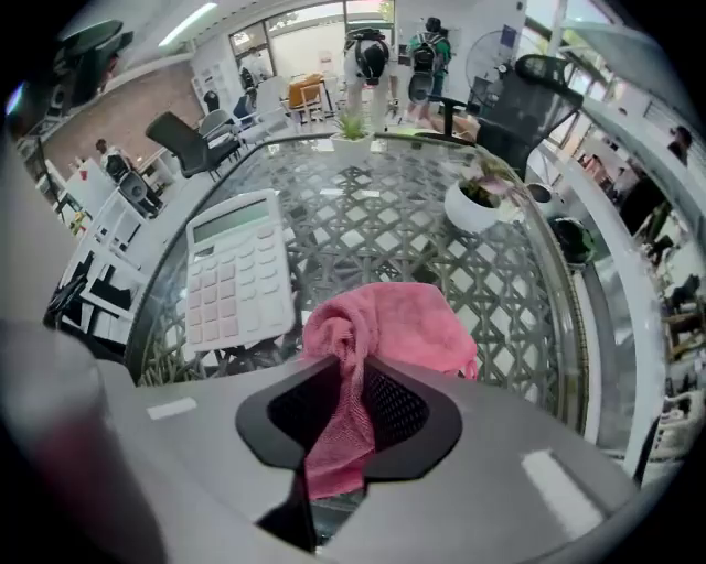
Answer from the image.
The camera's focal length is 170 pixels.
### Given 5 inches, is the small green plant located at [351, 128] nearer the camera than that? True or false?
false

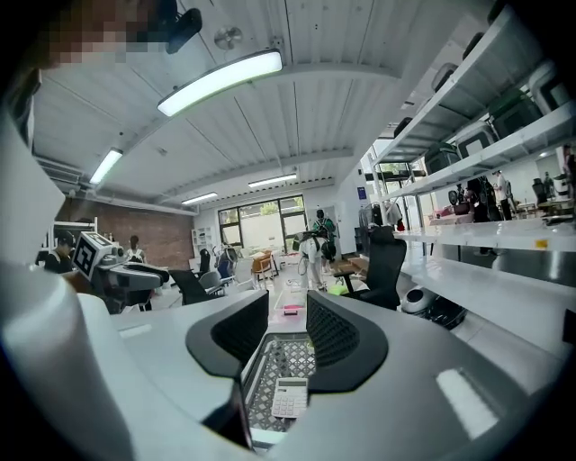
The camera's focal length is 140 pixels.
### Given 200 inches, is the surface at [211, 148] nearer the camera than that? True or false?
true

